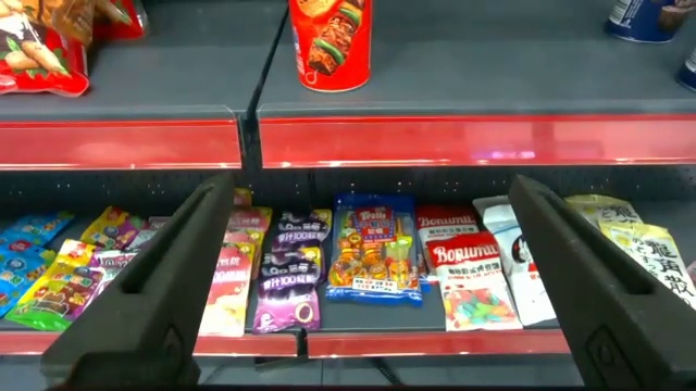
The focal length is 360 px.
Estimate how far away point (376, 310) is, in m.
0.586
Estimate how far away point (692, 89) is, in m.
0.321
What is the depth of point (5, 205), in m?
0.785
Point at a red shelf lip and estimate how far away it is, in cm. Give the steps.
Position in the image: (468, 138)
Edges: (477, 116), (478, 166)
Size in pixels = √((478 - 477)² + (166 - 116)²) = 50 px
Physical size ≈ 4.7 cm
Distance = focal length × physical size / size in pixels = 360 × 4.7 / 50 = 33.8 cm
